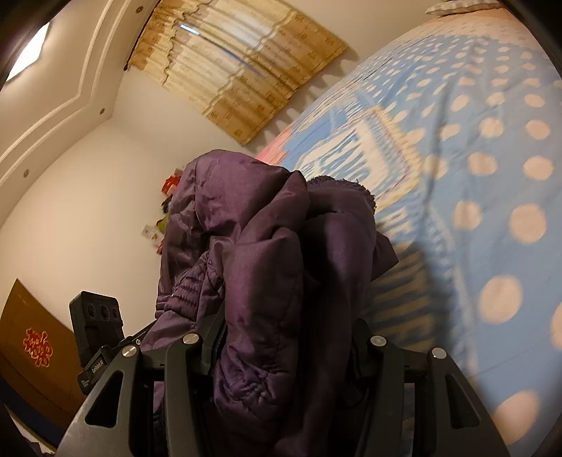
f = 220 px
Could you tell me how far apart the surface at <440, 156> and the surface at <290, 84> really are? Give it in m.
1.732 m
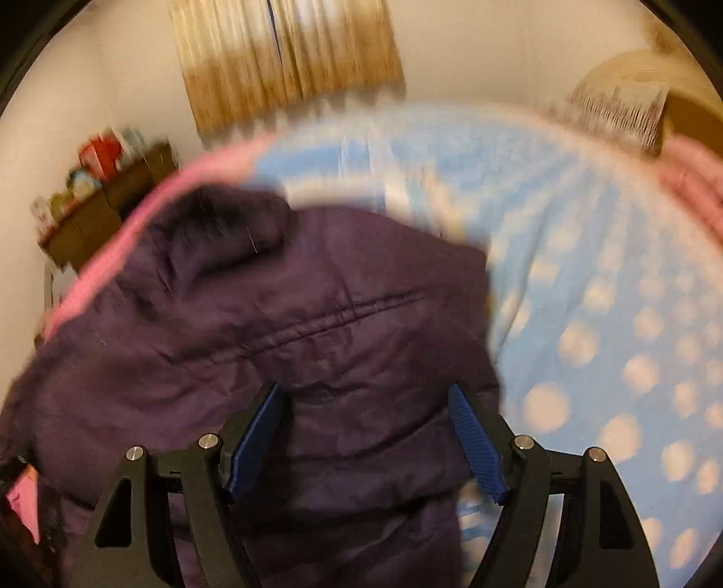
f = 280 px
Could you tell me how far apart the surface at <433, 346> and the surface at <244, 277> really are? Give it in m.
0.135 m
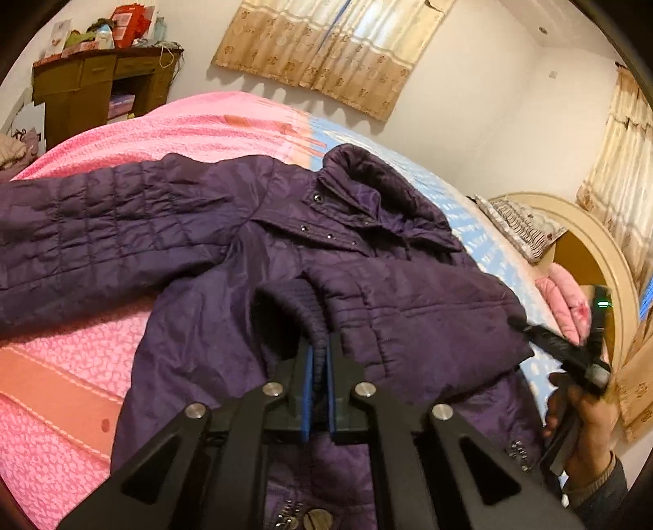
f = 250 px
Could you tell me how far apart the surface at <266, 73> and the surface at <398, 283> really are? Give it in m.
1.806 m
